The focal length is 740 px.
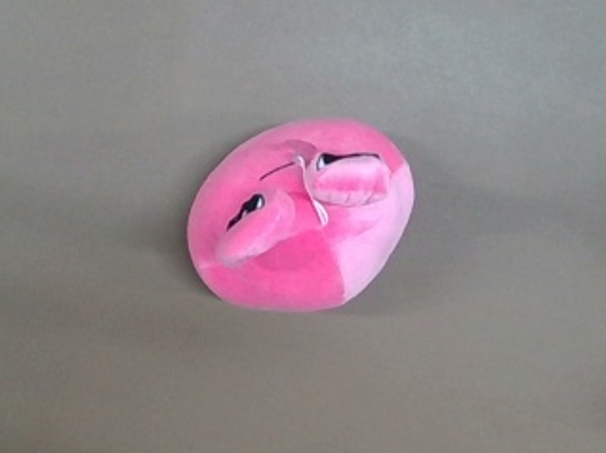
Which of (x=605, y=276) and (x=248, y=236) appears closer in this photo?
(x=248, y=236)

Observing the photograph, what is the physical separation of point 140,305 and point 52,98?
0.203 m

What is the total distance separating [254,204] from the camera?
508 millimetres

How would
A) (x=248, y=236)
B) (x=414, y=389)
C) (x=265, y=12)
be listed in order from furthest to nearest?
(x=414, y=389) → (x=265, y=12) → (x=248, y=236)

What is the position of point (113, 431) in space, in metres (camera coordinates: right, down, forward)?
(-0.181, 0.196, 0.706)

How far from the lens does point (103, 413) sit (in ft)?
2.305

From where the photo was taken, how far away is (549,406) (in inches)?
27.86

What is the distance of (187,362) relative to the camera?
27.41 inches

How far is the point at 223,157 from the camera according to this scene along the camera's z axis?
66.6 centimetres

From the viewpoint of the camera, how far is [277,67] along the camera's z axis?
0.655 m

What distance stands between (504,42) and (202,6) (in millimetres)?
268

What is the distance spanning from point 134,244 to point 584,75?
0.436 meters

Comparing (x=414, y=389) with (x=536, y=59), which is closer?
(x=536, y=59)

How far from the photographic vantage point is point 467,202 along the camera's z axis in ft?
2.219

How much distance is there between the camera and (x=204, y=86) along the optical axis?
65.7 cm

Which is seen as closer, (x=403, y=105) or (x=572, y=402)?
(x=403, y=105)

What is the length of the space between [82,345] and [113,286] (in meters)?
0.065

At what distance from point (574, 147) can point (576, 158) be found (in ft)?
0.035

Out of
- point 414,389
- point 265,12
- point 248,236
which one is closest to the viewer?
point 248,236

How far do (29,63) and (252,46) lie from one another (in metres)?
0.197

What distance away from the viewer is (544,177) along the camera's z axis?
0.674 meters

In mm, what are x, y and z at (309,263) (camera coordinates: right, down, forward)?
(5, 28, 548)

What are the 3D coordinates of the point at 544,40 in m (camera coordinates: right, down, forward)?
(0.215, -0.166, 0.654)
